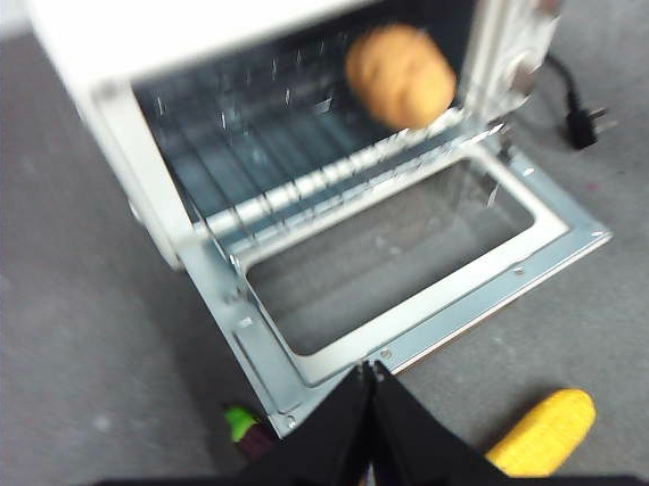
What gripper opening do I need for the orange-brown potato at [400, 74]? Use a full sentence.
From the image, the width of the orange-brown potato at [400, 74] is estimated at 7 centimetres.
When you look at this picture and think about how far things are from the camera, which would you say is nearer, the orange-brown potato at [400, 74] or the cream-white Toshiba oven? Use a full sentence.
Between the orange-brown potato at [400, 74] and the cream-white Toshiba oven, the one more in the foreground is the orange-brown potato.
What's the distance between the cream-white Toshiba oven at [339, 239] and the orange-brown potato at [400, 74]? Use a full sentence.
Going straight from the cream-white Toshiba oven at [339, 239] to the orange-brown potato at [400, 74] covers 14 centimetres.
